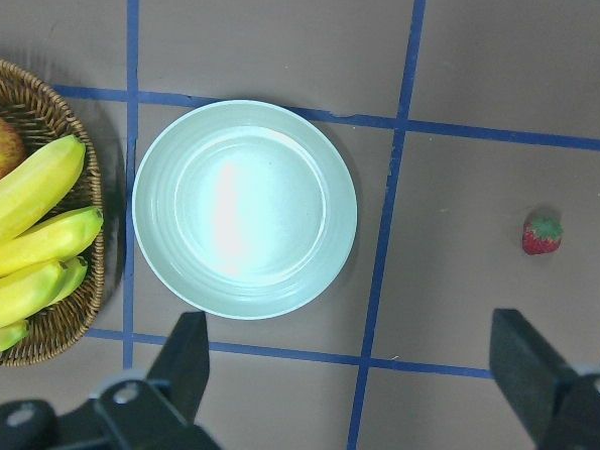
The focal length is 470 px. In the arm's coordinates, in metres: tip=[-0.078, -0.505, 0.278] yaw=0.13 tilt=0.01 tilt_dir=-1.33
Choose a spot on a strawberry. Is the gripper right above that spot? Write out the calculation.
Strawberry: at (543, 232)
Where the gripper would land: (334, 186)
Gap right in the picture ~ 0.181 m
Gap up in the picture ~ -0.043 m
Picture right, in the arm's axes = (cos(yaw), sin(yaw)) = (cos(0.13), sin(0.13)) = (0.992, 0.130)
Picture up, in the arm's axes = (-sin(yaw), cos(yaw)) = (-0.130, 0.992)
Move = gap right * picture right + gap up * picture up = 0.181 * (0.992, 0.130) + (-0.043) * (-0.130, 0.992) = (0.185, -0.019) m
Goal = tip + move = (-0.078, -0.505) + (0.185, -0.019) = (0.107, -0.524) m
Length of the move = sqrt(0.185**2 + (-0.019)**2) = 0.186 m
Lined up (within 0.02 m)? 0.186 >= 0.02, so no
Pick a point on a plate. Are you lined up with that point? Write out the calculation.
Plate: at (244, 208)
Where the gripper would land: (334, 186)
Gap right in the picture ~ -0.081 m
Gap up in the picture ~ -0.021 m
Picture right, in the arm's axes = (cos(yaw), sin(yaw)) = (cos(0.13), sin(0.13)) = (0.992, 0.130)
Picture up, in the arm's axes = (-sin(yaw), cos(yaw)) = (-0.130, 0.992)
Move = gap right * picture right + gap up * picture up = -0.081 * (0.992, 0.130) + (-0.021) * (-0.130, 0.992) = (-0.078, -0.031) m
Goal = tip + move = (-0.078, -0.505) + (-0.078, -0.031) = (-0.156, -0.536) m
Length of the move = sqrt((-0.078)**2 + (-0.031)**2) = 0.084 m
Lined up (within 0.02 m)? 0.084 >= 0.02, so no
